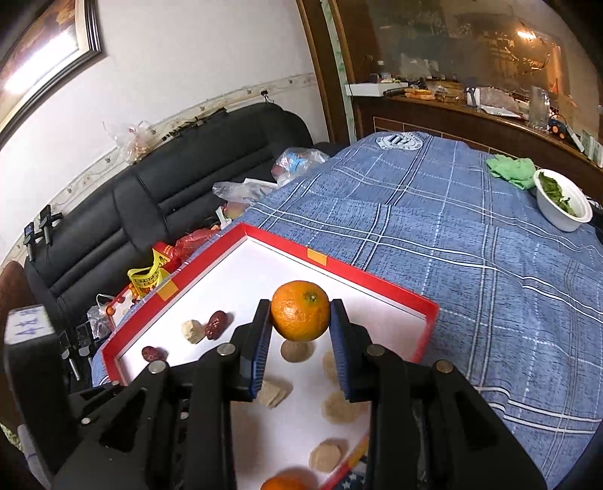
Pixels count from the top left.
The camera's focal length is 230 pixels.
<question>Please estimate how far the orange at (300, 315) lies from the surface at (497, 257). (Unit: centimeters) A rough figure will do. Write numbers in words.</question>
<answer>twenty-five centimetres</answer>
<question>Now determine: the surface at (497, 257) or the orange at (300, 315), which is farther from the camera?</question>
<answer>the surface at (497, 257)</answer>
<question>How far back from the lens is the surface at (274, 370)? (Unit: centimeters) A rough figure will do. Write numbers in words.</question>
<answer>seventeen centimetres</answer>
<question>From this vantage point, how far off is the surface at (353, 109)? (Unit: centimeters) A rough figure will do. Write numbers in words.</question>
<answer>ninety-seven centimetres</answer>
